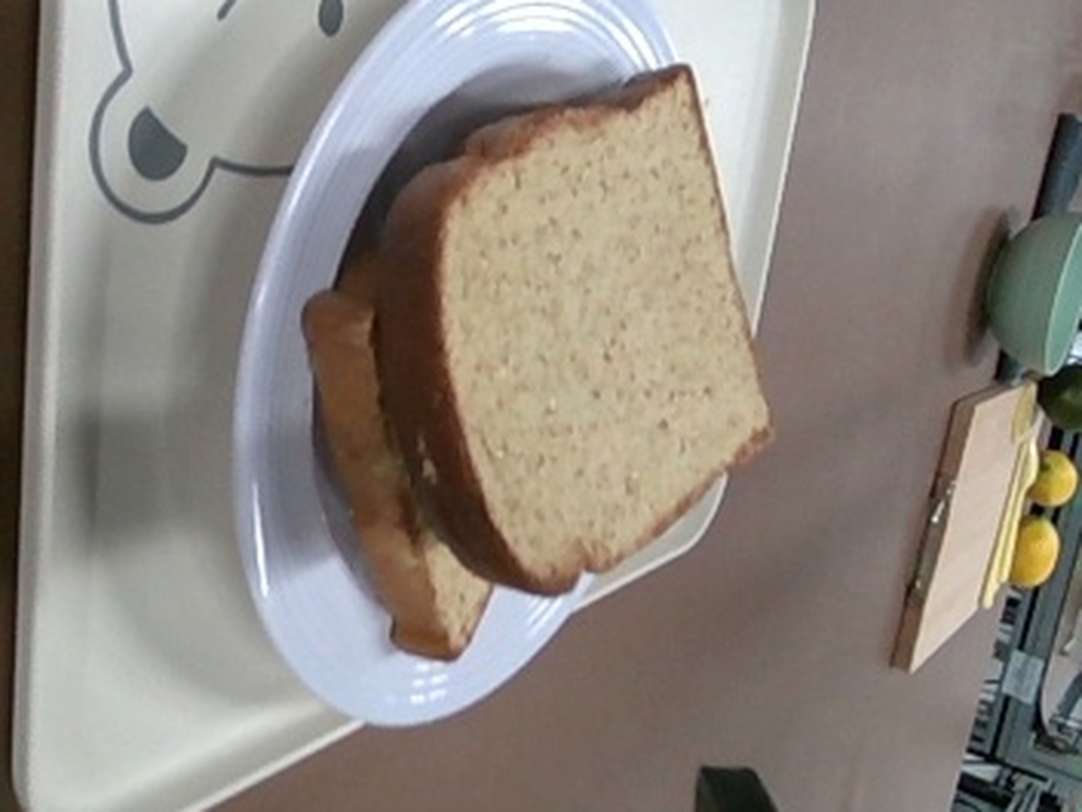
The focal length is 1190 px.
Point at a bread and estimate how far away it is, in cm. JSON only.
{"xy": [565, 329], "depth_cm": 28.5}
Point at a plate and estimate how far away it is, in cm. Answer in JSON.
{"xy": [537, 22], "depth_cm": 31.6}
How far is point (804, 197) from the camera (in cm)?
57.9
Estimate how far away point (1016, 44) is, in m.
0.836
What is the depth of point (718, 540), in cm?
59.7
